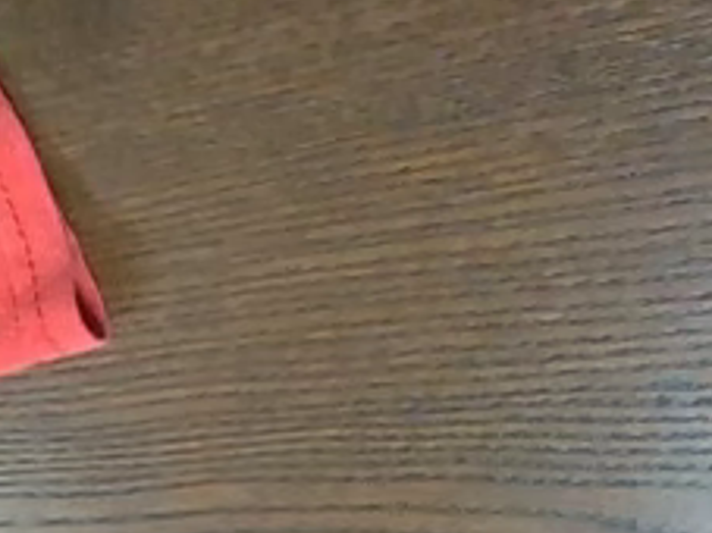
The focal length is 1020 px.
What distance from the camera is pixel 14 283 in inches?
7.26

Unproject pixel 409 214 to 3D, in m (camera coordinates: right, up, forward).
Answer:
(0.008, 0.008, 0.173)

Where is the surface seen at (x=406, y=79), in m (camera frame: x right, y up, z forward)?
(0.007, 0.028, 0.167)

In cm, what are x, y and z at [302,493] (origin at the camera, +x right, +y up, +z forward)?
(-1.0, -4.3, 19.2)

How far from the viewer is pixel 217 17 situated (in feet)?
0.55

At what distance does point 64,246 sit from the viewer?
7.16 inches

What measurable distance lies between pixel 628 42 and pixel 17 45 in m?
0.10

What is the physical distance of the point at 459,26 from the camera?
16.4 cm

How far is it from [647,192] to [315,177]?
0.164 feet

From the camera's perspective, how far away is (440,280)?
176 mm

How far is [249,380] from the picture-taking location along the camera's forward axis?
0.19 m

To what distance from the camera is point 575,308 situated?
0.570 feet

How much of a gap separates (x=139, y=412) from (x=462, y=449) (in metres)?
0.06

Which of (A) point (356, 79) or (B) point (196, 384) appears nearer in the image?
(A) point (356, 79)

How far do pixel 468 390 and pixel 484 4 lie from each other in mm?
62

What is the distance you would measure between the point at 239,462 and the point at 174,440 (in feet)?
0.04

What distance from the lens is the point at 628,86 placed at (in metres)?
0.16

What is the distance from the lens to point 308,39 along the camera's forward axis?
0.17 meters

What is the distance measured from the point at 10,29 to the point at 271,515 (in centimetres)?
10.2
